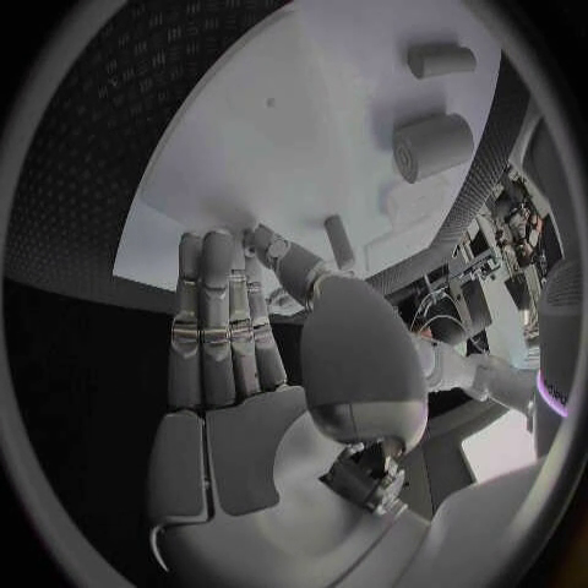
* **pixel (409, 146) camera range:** 7 centimetres
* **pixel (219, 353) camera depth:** 9 centimetres
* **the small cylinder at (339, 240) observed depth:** 13 centimetres
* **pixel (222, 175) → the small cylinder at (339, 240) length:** 9 centimetres
